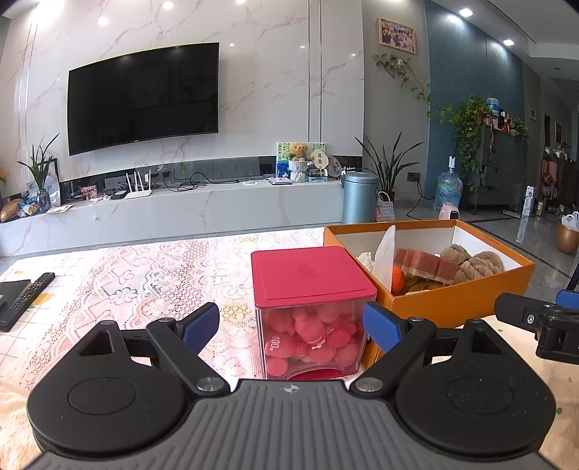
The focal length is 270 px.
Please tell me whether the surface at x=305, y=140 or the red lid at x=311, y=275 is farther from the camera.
surface at x=305, y=140
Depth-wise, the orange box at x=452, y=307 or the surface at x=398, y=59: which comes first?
orange box at x=452, y=307
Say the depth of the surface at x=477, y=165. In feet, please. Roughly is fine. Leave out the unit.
7
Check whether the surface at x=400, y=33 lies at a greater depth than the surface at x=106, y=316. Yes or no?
Yes
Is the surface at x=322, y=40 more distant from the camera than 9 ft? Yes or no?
No
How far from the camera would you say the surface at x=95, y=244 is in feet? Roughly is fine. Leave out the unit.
5
